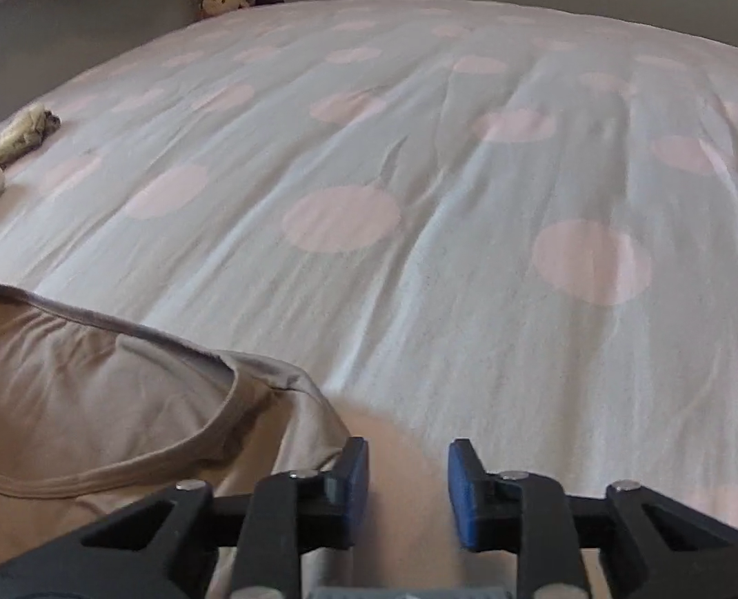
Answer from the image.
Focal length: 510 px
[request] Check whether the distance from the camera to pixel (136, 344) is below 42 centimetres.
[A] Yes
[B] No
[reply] [A] Yes
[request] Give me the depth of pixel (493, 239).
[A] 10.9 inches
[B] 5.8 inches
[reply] [A] 10.9 inches
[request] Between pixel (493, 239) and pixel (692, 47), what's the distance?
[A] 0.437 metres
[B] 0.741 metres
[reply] [B] 0.741 metres
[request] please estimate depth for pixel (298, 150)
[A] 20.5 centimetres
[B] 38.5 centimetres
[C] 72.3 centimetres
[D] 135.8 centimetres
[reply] [B] 38.5 centimetres
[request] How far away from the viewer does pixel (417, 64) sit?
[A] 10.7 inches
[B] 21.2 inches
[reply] [B] 21.2 inches
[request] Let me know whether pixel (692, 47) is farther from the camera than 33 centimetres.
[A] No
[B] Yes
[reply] [B] Yes
